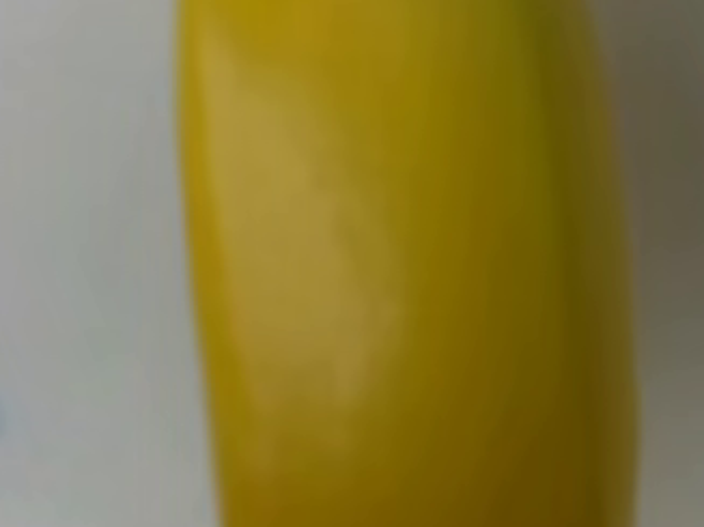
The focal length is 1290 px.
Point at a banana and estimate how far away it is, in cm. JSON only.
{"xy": [407, 209], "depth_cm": 8.5}
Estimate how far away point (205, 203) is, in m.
0.090
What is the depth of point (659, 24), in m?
0.133
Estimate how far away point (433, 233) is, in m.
0.085
